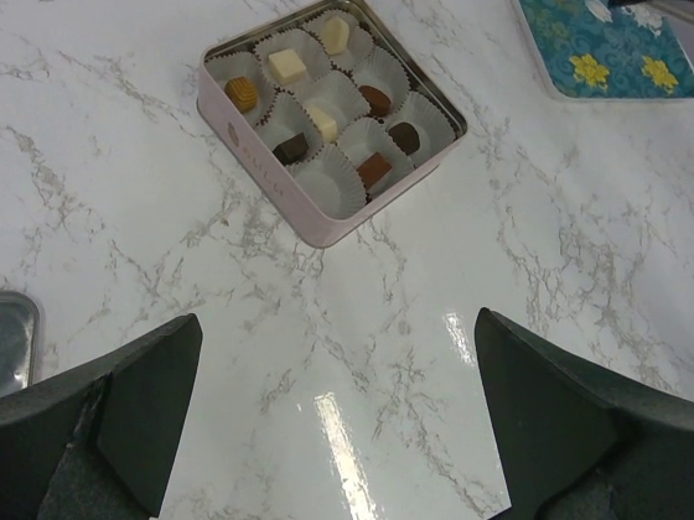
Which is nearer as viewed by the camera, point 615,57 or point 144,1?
point 144,1

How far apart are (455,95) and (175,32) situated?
0.958 feet

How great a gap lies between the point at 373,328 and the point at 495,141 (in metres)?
0.259

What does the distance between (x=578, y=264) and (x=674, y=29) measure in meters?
0.475

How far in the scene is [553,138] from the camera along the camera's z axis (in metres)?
0.560

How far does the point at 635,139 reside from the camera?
0.607m

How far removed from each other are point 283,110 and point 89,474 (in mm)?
379

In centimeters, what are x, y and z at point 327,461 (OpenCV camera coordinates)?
(-1.5, 15.3, 36.6)

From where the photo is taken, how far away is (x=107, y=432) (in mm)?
89

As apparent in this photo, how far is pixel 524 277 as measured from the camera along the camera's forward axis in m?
0.482

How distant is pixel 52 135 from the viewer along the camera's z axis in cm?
37.8

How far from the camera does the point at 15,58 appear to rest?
1.273 feet

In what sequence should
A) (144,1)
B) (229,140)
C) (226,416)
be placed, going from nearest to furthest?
1. (226,416)
2. (229,140)
3. (144,1)

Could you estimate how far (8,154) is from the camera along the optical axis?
1.189 feet

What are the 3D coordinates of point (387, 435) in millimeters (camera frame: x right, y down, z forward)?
(32, 141, 387)

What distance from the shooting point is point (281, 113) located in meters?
0.423

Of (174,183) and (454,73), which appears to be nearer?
(174,183)
